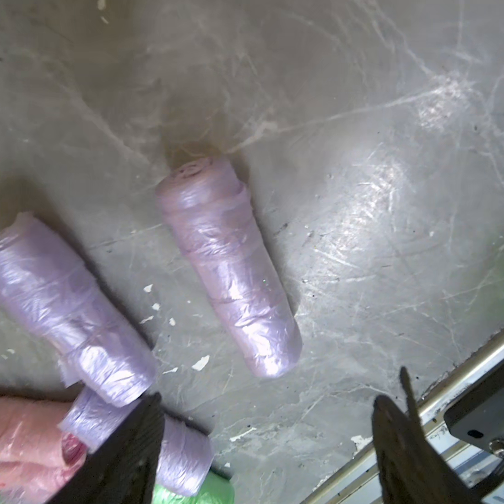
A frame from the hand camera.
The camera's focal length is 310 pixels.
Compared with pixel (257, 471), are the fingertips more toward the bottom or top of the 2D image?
Top.
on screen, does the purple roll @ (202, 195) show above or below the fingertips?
Above.
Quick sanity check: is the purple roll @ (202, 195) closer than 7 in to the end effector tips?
Yes.
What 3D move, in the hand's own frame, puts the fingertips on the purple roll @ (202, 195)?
Left: 0.9 in / up: 1.9 in / forward: 2.0 in.
